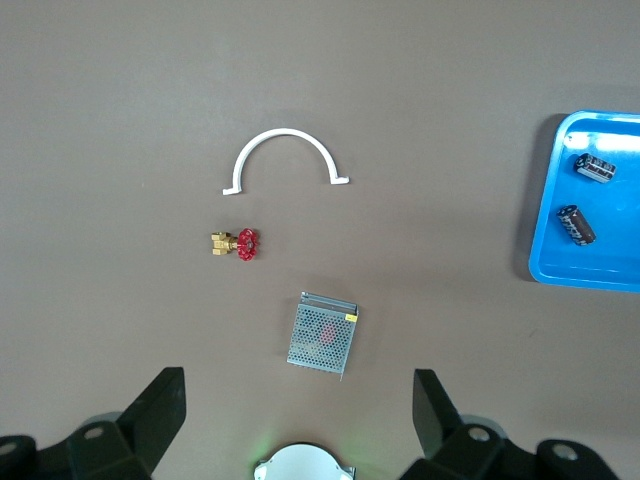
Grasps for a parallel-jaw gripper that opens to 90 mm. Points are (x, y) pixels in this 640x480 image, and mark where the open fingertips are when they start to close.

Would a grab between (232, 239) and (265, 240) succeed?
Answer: Yes

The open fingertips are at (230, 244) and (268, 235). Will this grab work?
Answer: Yes

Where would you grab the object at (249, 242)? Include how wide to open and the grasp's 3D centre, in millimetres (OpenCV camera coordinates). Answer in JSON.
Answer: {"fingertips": [[232, 239], [265, 247]], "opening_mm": 56, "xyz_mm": [-121, -1, 637]}

